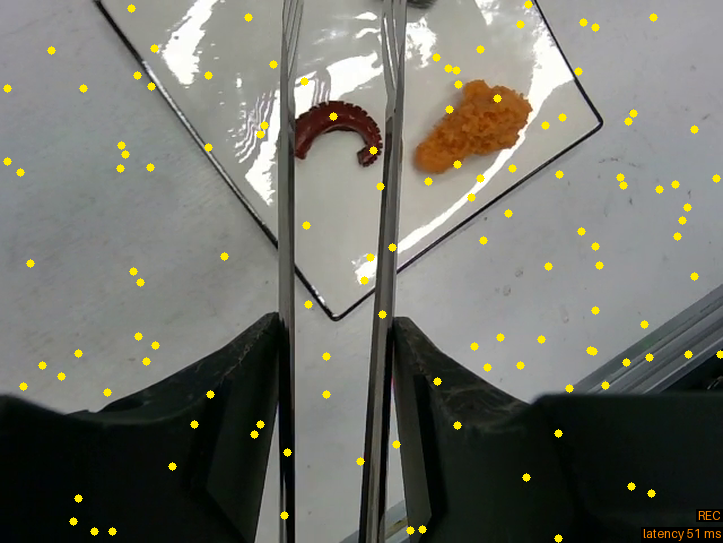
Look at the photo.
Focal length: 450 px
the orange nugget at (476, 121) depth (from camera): 0.246 meters.
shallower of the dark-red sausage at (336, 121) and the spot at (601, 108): The dark-red sausage at (336, 121).
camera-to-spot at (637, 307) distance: 0.344 meters.
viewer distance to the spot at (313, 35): 0.253 meters.
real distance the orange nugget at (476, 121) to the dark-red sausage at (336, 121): 0.079 meters.
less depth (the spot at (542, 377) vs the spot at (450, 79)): The spot at (450, 79).
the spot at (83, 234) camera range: 0.259 meters.
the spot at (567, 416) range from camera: 0.036 meters.
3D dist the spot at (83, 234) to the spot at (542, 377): 0.331 meters.
